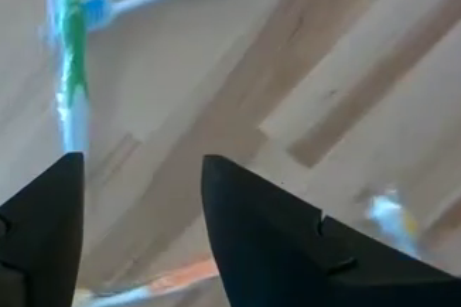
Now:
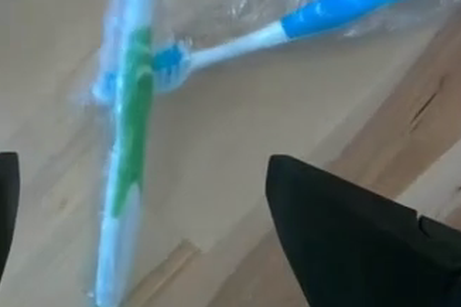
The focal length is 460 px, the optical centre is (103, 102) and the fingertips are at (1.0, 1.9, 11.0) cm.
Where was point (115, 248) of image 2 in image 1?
[75, 137]
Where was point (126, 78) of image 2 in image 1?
[63, 17]
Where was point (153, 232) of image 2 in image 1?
[103, 129]
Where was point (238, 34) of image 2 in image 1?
out of view
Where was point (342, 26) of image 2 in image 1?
out of view
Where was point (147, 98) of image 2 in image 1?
[81, 29]
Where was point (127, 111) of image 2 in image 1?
[67, 38]
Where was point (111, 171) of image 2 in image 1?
[62, 79]
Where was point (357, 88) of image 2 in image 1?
[238, 20]
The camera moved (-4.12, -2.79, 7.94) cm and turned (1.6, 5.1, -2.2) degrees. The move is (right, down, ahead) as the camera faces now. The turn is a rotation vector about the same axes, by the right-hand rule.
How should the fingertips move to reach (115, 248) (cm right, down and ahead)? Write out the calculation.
Match in image 1: (75, 137)
Lens distortion: small
With the camera's turn undone = (75, 137) rotated by (-1.6, -5.1, 2.2) degrees = (32, 148)
Shift in y = 148 - 248 = -100 px
Pixels from centre = 148 - 102 = 46 px
Depth = (focal length * move down - pixels from centre * move ahead) / shift = (460 * (-2.79) - 46 * 7.94) / (-100) = (-1283.4 - 365.24) / (-100) = -1648.64 / (-100) = 16.5 cm
Right of the camera = (x - centre x) * depth / focal length = (115 - 103) * 16.5 / 460 = 0.4 cm
Down from the camera = (y - centre y) * depth / focal length = (248 - 102) * 16.5 / 460 = 5.2 cm
Offset = (right, down, depth) - fingertips = (0.4, 5.2, 16.5) - (1.0, 1.9, 11.0) = (-0.6, 3.3, 5.5) cm
Is that point where the fingertips would close? no
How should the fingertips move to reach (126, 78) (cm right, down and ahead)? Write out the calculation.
Match in image 1: (63, 17)
Lens distortion: small
With the camera's turn undone = (63, 17) rotated by (-1.6, -5.1, 2.2) degrees = (25, 27)
Shift in x = 25 - 126 = -101 px
Pixels from centre = 25 - 103 = -78 px
Depth = (focal length * move right - pixels from centre * move ahead) / shift = (460 * (-4.12) - (-78) * 7.94) / (-101) = (-1895.2 - (-619.32)) / (-101) = -1275.88 / (-101) = 12.6 cm
Right of the camera = (x - centre x) * depth / focal length = (126 - 103) * 12.6 / 460 = 0.6 cm
Down from the camera = (y - centre y) * depth / focal length = (78 - 102) * 12.6 / 460 = -0.7 cm
Offset = (right, down, depth) - fingertips = (0.6, -0.7, 12.6) - (1.0, 1.9, 11.0) = (-0.4, -2.6, 1.6) cm
Is that point where the fingertips would close? no
